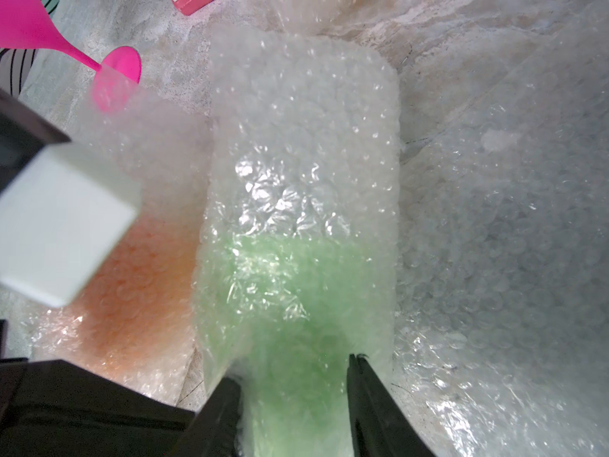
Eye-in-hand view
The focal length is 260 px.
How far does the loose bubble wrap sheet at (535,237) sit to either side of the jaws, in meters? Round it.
About 0.13 meters to the right.
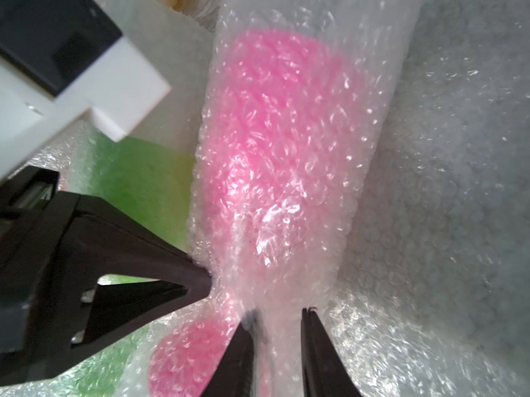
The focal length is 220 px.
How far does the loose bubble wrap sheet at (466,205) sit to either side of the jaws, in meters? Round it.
About 0.11 meters to the right.
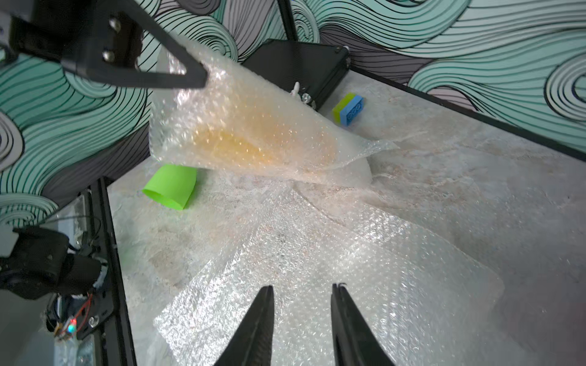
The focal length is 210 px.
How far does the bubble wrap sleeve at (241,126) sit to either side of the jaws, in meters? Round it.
About 0.06 meters to the left.
